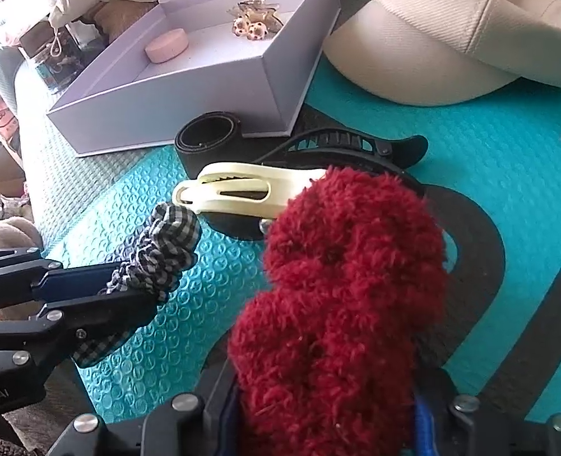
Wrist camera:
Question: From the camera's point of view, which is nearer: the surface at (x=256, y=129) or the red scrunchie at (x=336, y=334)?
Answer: red scrunchie at (x=336, y=334)

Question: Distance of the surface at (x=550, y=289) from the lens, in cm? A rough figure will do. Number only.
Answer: 12

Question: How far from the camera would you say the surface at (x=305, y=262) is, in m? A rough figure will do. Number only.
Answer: 0.11

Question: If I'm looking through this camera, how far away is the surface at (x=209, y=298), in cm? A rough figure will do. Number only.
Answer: 17

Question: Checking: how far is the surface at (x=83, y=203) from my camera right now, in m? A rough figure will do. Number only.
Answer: 0.25

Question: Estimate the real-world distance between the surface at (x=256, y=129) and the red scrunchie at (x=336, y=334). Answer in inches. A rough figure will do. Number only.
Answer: 7

